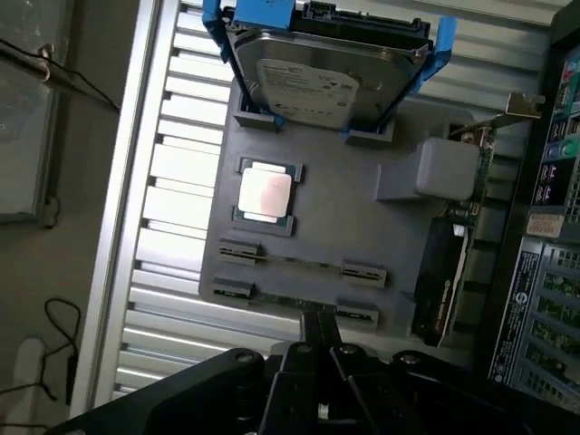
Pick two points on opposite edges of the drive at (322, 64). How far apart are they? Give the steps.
Actual span: about 10.9 cm
Edges: (222, 48), (422, 81)
Span in the image = sqrt((422 - 222)^2 + (81 - 48)^2) = 203 px
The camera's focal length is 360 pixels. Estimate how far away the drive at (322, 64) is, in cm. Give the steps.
Depth = focal length * actual span / span in the image = 360 * 10.9 / 203 = 19.3 cm
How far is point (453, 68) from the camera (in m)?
0.32
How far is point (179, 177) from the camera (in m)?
0.33
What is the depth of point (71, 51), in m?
1.17
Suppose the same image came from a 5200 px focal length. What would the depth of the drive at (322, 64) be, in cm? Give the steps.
Depth = focal length * actual span / span in the image = 5200 * 10.9 / 203 = 279.2 cm
